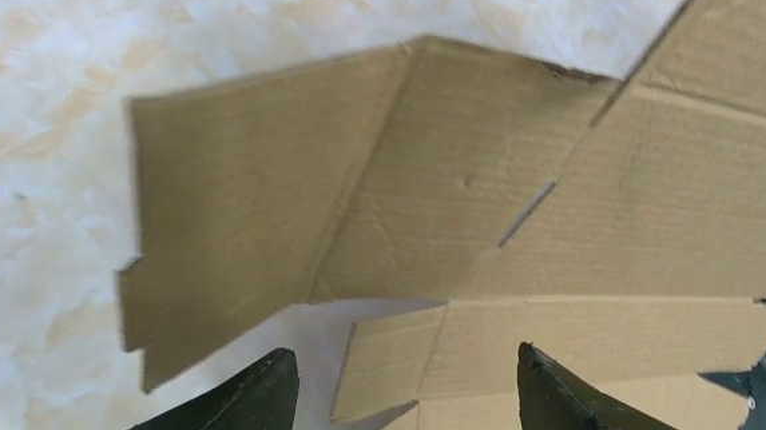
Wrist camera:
The sideways correction needed to align the end effector with the cardboard near (606, 222) is 6.0 cm to the right.
The forward offset of the cardboard near (606, 222) from the gripper's fingertips along the approach axis is 3.7 cm.
